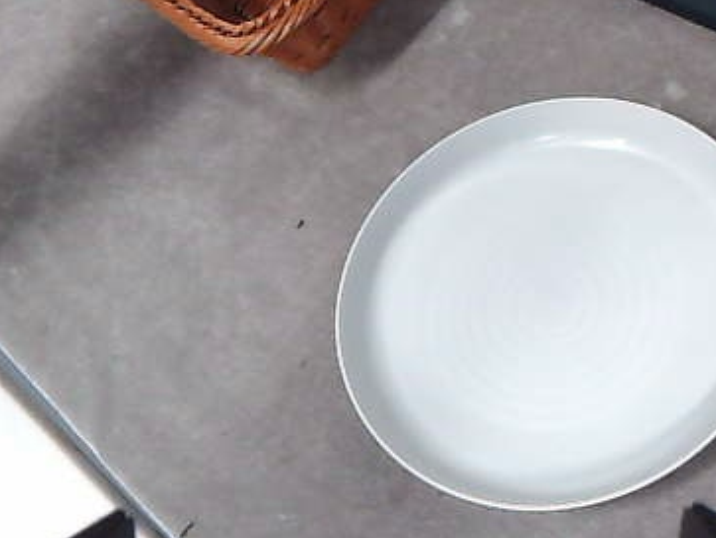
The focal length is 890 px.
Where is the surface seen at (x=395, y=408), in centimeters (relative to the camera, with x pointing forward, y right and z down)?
(38.0, 1.6, 6.1)

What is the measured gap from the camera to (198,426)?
428mm

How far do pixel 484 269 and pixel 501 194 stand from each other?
0.126ft

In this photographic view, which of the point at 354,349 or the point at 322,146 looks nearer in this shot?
the point at 354,349

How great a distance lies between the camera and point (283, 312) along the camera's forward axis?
43.7 centimetres

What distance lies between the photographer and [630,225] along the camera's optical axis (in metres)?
0.376

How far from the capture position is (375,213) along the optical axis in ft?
1.364

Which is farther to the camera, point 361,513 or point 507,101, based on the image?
point 507,101

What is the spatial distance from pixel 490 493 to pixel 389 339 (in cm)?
8.8

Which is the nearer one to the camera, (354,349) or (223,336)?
(354,349)

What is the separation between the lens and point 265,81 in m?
0.511

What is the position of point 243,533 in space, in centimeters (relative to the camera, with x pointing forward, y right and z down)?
(39.3, -5.1, 11.8)

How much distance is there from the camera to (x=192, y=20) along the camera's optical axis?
18.06 inches

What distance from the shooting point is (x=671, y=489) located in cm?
32.6

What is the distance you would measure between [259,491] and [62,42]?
0.355m

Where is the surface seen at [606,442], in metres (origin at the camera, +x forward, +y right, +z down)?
(0.340, 0.097, 0.068)

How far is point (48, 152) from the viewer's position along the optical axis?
1.842 feet

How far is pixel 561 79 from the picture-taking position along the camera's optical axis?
429mm

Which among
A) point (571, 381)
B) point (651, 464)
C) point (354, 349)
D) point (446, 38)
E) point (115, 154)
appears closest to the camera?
point (651, 464)

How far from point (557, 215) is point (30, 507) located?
0.294 metres

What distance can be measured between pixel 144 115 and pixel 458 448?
29.5 centimetres

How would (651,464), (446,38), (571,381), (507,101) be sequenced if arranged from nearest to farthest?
1. (651,464)
2. (571,381)
3. (507,101)
4. (446,38)
